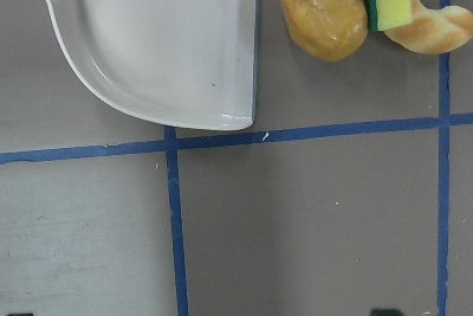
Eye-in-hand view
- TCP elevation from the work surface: 324 millimetres.
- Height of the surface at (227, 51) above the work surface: 0 millimetres.
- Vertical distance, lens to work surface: 473 millimetres.
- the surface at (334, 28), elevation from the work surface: 56 millimetres.
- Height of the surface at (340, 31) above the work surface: 56 millimetres.
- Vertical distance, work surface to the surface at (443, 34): 27 millimetres.
